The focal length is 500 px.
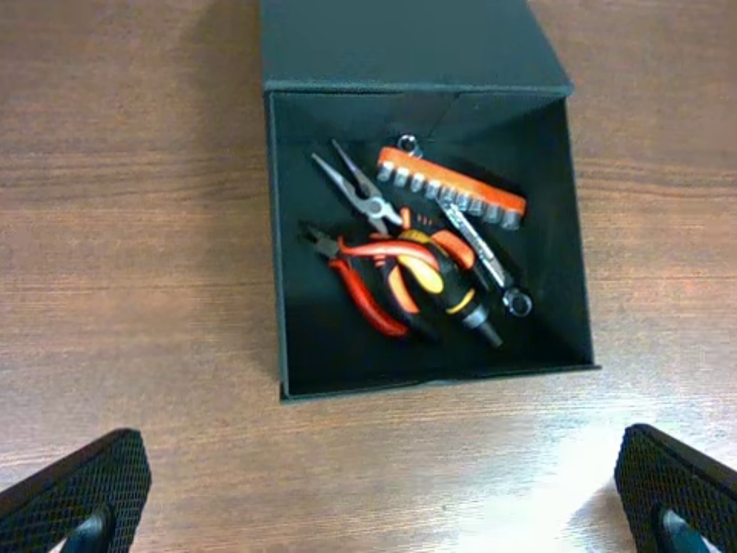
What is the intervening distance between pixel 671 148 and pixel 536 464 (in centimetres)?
29.9

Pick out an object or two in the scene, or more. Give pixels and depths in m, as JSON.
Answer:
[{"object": "orange bit holder", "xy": [450, 182], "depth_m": 0.364}, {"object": "small wrench", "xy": [495, 268], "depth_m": 0.376}]

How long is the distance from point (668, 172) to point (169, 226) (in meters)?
0.415

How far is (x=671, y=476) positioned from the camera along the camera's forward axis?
0.077 meters

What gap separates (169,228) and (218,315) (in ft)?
0.232

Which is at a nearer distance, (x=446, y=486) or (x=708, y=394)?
(x=446, y=486)

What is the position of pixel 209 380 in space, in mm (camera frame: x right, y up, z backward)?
(-110, -72, -350)

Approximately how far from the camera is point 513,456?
14.95 inches

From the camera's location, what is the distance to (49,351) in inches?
13.21

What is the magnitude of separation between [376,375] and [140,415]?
0.537 feet

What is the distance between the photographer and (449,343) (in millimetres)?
377

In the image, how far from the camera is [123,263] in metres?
0.348

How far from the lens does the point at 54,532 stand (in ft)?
0.233

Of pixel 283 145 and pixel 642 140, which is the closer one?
pixel 283 145

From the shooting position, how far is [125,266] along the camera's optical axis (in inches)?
13.71

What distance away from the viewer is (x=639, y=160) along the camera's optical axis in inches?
16.68

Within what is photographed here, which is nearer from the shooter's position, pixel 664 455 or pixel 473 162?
pixel 664 455

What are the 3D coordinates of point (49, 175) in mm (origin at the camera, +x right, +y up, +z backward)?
(-217, 69, -346)
